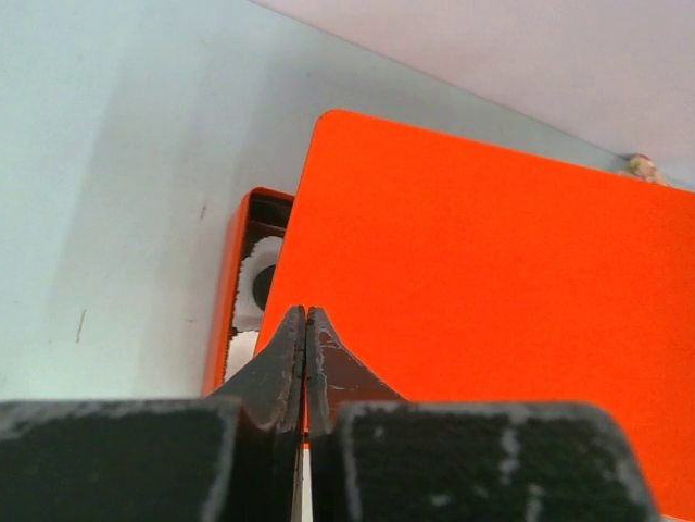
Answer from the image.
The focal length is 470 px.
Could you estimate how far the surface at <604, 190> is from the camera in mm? Approximately 312 mm.
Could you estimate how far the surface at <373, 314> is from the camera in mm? Approximately 263 mm.
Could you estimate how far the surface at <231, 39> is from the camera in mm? Approximately 482 mm.
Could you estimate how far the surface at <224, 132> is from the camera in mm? Approximately 446 mm.
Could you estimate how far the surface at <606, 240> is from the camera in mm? Approximately 302 mm.
